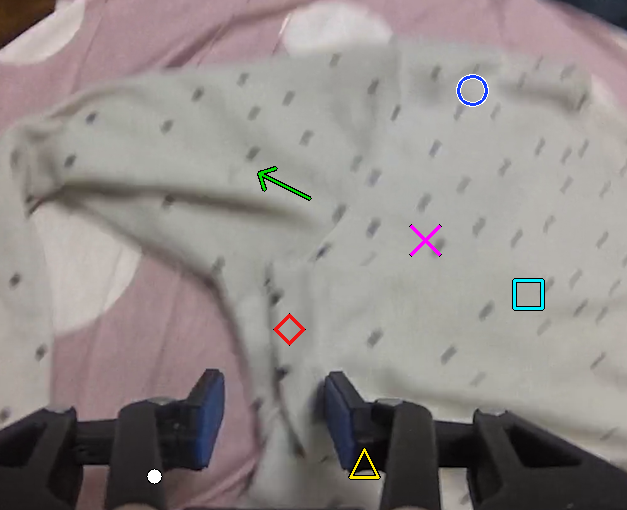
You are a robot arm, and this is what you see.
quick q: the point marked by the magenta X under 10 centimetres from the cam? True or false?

false

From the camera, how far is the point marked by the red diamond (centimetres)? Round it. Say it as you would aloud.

nineteen centimetres

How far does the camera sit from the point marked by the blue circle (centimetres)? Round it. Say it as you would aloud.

twenty-seven centimetres

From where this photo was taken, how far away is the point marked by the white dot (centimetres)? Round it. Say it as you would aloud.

seven centimetres

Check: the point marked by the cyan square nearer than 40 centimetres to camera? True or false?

true

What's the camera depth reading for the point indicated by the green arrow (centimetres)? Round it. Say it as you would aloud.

twenty-two centimetres

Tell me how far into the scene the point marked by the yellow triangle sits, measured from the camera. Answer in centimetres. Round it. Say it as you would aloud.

ten centimetres

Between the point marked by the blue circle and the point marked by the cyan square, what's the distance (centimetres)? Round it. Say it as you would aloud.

thirteen centimetres

